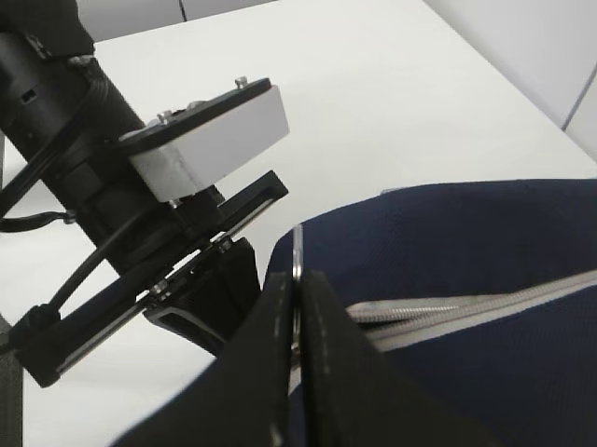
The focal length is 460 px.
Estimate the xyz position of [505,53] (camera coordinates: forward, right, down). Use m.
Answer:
(0.609, 0.270, -0.202)

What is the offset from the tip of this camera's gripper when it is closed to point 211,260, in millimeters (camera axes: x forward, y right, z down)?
(108, -44, 2)

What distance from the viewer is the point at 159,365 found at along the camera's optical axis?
38.8cm

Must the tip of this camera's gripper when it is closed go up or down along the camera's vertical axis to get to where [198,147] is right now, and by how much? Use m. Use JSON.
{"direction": "up", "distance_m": 0.047}

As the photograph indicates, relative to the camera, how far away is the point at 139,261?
8.37 inches

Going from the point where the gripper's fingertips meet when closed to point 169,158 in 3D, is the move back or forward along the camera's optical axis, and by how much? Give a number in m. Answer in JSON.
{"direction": "forward", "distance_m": 0.044}

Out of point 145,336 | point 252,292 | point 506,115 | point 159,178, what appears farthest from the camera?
point 506,115

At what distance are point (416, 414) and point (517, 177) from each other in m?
0.49

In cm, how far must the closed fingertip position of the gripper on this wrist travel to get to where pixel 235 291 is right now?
11.7

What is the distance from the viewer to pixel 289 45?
669 millimetres

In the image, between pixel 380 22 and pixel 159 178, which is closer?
pixel 159 178

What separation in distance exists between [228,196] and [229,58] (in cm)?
25.5

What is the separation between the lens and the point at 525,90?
590 millimetres

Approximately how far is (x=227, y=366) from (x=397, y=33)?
0.67 m

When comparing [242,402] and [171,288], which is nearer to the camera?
[242,402]

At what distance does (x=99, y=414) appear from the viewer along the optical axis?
0.37 metres

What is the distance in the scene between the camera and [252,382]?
71 millimetres

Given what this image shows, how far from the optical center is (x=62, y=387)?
0.38 m

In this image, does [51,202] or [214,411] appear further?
[51,202]

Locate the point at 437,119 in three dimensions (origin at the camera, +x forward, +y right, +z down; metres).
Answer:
(0.556, 0.166, -0.105)

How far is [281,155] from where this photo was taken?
53.5cm

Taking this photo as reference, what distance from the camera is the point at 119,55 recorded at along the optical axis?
0.68 m

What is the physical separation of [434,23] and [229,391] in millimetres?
712

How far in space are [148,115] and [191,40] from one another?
168 mm

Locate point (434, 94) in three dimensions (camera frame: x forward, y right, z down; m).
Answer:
(0.585, 0.170, -0.143)

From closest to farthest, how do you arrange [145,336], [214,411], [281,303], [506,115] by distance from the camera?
[214,411] < [281,303] < [145,336] < [506,115]

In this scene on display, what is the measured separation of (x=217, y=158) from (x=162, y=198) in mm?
27
